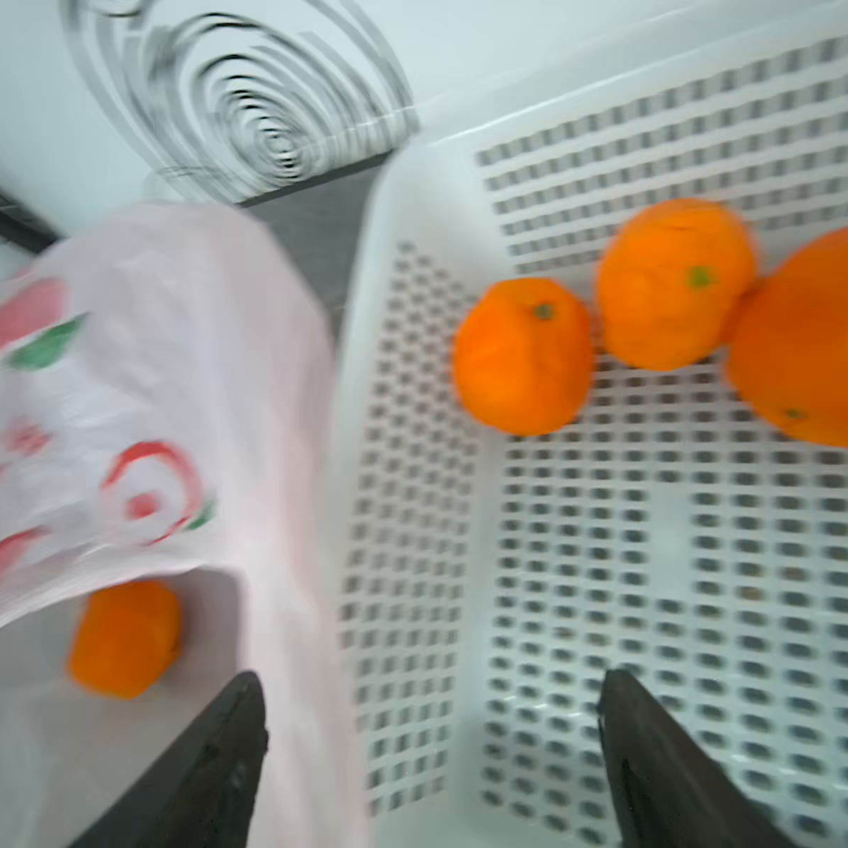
remaining TCP advance to the pink plastic bag at <92, 443>:
12.2 cm
the pink plastic bag at <92, 443> lateral side vs the fingertips:
left
